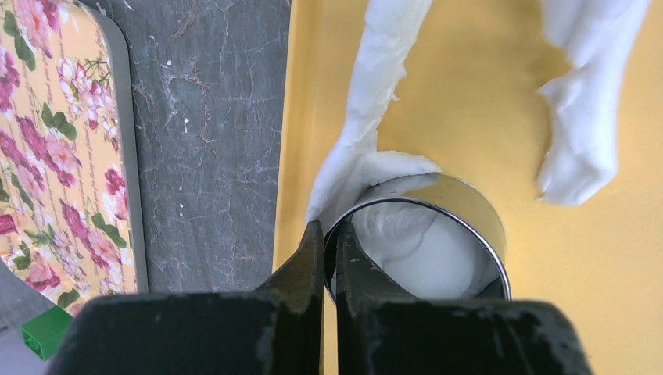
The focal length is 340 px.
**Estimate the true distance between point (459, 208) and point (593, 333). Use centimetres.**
Looks like 8.5 cm.

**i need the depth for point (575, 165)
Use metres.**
About 0.114 m from the camera.

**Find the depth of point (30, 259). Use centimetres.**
Roughly 36.2 cm from the viewpoint.

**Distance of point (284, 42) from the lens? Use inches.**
Point (284, 42) sits about 5.8 in away.

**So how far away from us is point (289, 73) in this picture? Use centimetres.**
14.5 cm.

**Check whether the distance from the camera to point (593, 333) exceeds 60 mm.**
yes

